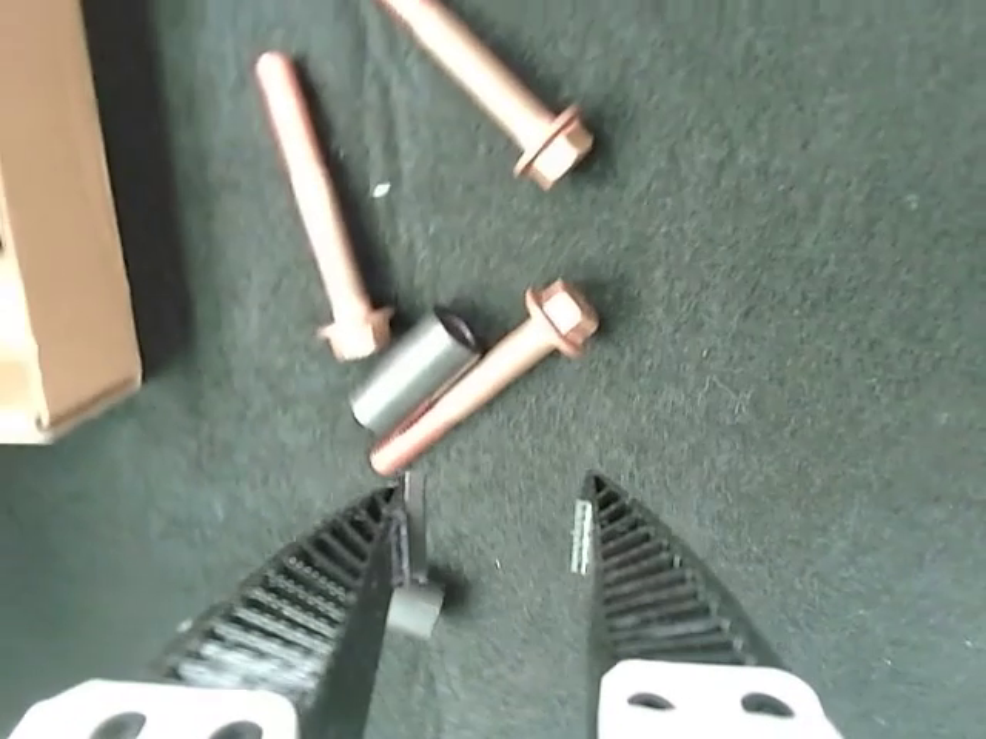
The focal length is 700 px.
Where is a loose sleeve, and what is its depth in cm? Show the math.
Location: (412, 371)
Edge pixels: (357, 422), (467, 325)
Apparent span = √((467 − 357)² + (422 − 325)²) = 147 px
Real span ≈ 3.7 cm
Depth = focal length × real span / apparent span = 700 × 3.7 / 147 = 17.6 cm
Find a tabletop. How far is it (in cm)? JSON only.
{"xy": [800, 308], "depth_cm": 16.8}
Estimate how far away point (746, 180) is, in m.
0.16
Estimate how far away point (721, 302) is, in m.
0.17
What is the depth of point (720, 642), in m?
0.08
